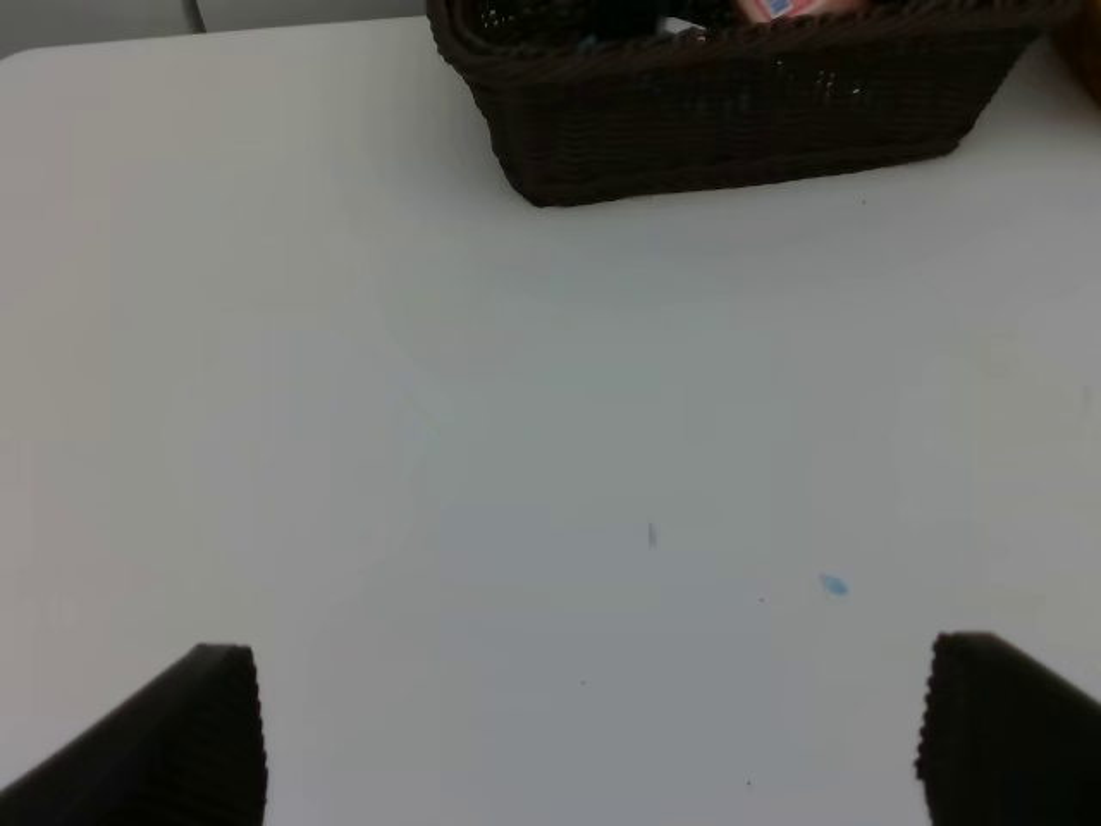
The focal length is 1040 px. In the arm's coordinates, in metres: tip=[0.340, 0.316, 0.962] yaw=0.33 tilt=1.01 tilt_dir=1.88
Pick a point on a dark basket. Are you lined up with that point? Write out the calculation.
Dark basket: at (740, 121)
Spot straight below the gripper: below the picture
Error right in the picture ≈ 0.092 m
Error up in the picture ≈ 0.361 m
Picture right, in the arm's axes = (cos(yaw), sin(yaw)) = (cos(0.33), sin(0.33)) = (0.946, 0.324)
Picture up, in the arm's axes = (-sin(yaw), cos(yaw)) = (-0.324, 0.946)
Move = error right × picture right + error up × picture up = 0.092 × (0.946, 0.324) + 0.361 × (-0.324, 0.946) = (-0.030, 0.371) m
Target = tip + move = (0.340, 0.316) + (-0.030, 0.371) = (0.310, 0.687) m
Length of the move = √((-0.030)² + 0.371²) = 0.372 m
Lined up (within 0.02 m)? 0.372 ≥ 0.02, so no
